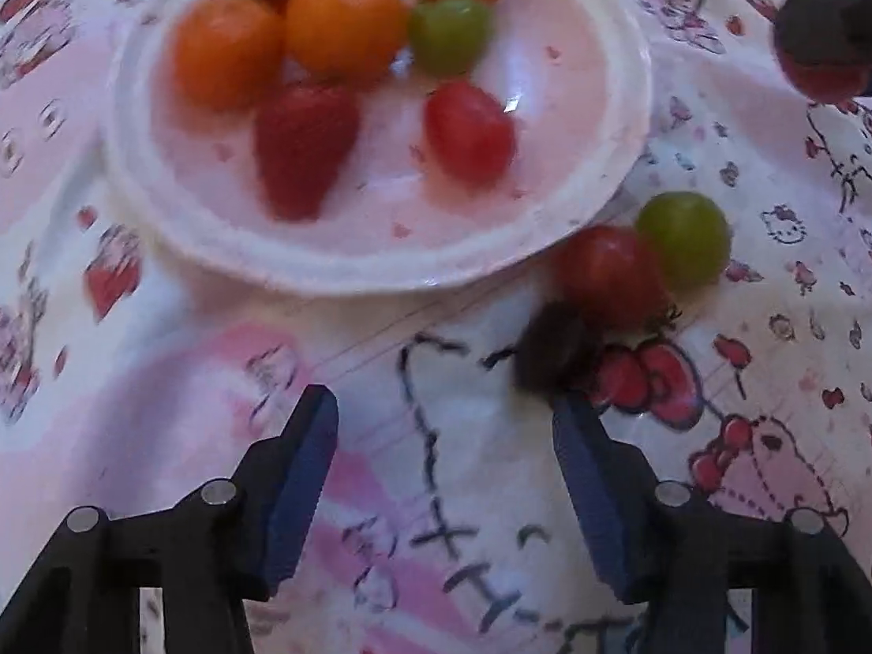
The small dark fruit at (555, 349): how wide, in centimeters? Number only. 2.2
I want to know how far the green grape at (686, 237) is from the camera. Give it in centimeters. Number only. 13.3
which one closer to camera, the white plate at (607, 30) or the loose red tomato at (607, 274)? loose red tomato
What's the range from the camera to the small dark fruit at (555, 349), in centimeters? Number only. 12.7
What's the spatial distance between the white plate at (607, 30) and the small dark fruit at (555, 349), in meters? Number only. 0.126
